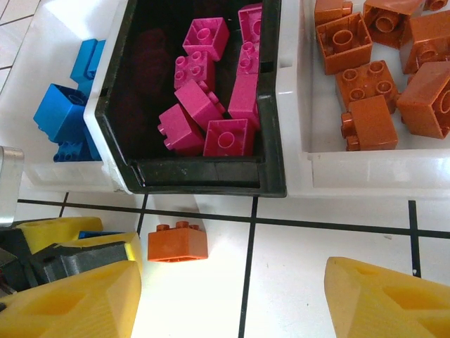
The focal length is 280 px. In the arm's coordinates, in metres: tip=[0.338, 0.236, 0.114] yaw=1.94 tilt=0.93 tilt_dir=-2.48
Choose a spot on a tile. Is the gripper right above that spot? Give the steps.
Tile: at (287, 247)
Where the gripper would land: (287, 282)
Offset right in the image ≈ 0.002 m
Offset up in the image ≈ 0.022 m
Image right, in the arm's axes = (cos(yaw), sin(yaw)) = (cos(1.94), sin(1.94)) = (-0.361, 0.933)
Image up, in the arm's axes = (-sin(yaw), cos(yaw)) = (-0.933, -0.361)
Move = offset right * image right + offset up * image up = 0.002 * (-0.361, 0.933) + 0.022 * (-0.933, -0.361) = (-0.021, -0.006) m
Goal = tip + move = (0.338, 0.236) + (-0.021, -0.006) = (0.317, 0.230) m
Distance to move = sqrt((-0.021)^2 + (-0.006)^2) = 0.022 m
Lined up (within 0.02 m)? 0.022 >= 0.02, so no
